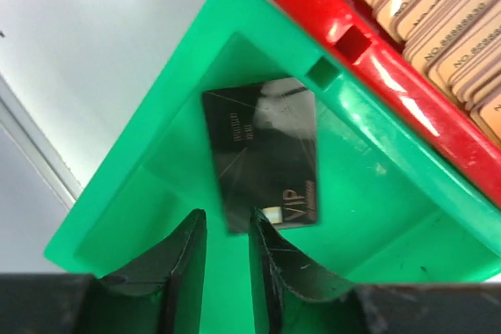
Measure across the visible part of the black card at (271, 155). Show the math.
Actual size ≈ 5.5 cm
Opposite edges: (214, 165), (315, 148)
Size in pixels = √((315 − 214)² + (165 − 148)²) = 102 px
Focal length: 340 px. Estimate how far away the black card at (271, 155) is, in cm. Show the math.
Depth = focal length × actual size / size in pixels = 340 × 5.5 / 102 = 18.3 cm
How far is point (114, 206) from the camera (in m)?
0.15
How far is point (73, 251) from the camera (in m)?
0.13
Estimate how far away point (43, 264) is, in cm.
24.6
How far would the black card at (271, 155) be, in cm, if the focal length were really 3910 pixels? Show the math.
Depth = focal length × actual size / size in pixels = 3910 × 5.5 / 102 = 210.8 cm
